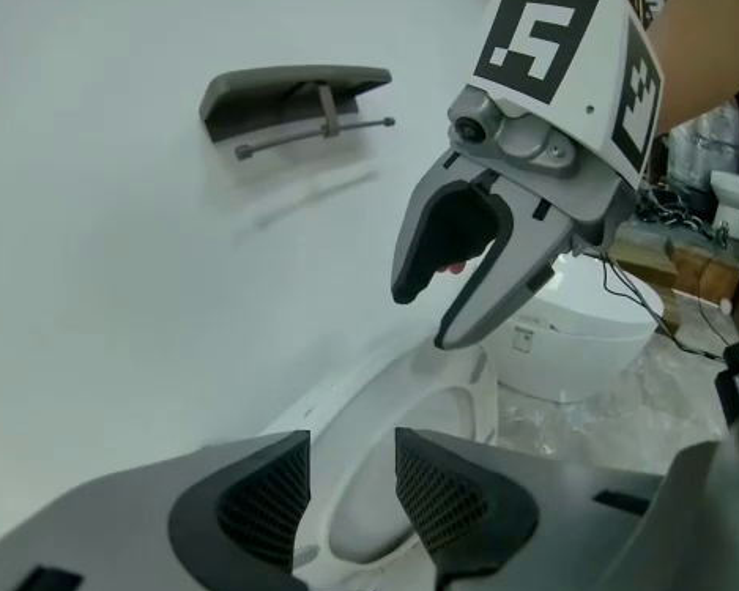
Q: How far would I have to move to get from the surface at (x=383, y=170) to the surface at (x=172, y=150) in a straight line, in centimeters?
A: 38.6
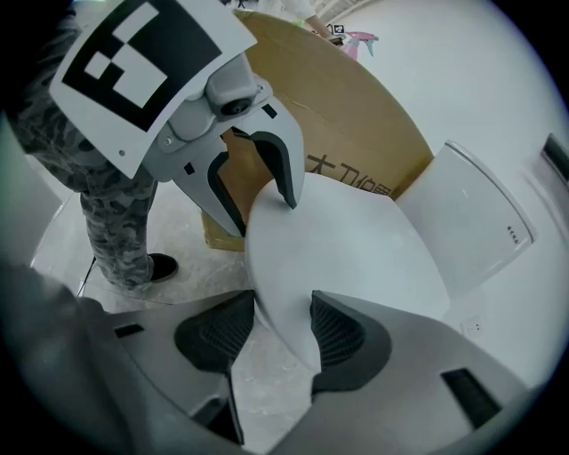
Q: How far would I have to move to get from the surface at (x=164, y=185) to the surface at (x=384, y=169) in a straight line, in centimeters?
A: 101.7
